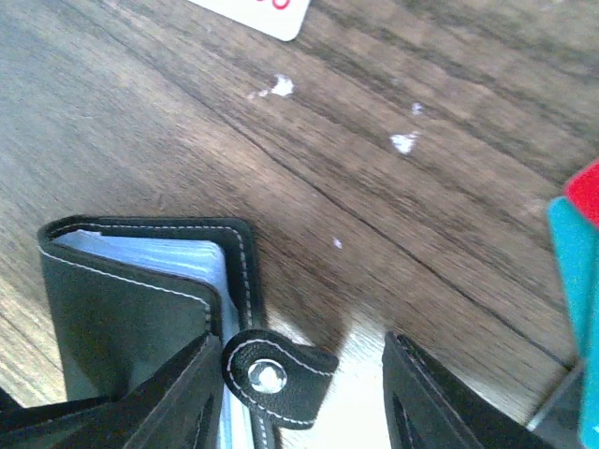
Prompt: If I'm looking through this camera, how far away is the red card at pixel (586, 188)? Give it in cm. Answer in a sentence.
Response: In this image, the depth of the red card at pixel (586, 188) is roughly 7.3 centimeters.

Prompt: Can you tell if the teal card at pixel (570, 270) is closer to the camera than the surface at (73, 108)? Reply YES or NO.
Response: YES

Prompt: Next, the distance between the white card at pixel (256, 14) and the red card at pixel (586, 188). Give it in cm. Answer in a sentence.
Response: The distance separating the white card at pixel (256, 14) and the red card at pixel (586, 188) is roughly 8.3 centimeters.

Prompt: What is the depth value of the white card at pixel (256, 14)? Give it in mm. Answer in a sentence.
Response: From the lens, the white card at pixel (256, 14) is about 89 millimeters away.

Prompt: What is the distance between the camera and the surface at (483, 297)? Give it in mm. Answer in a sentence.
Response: The range from the camera to the surface at (483, 297) is 88 millimeters.

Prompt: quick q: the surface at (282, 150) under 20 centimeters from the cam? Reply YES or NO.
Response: YES

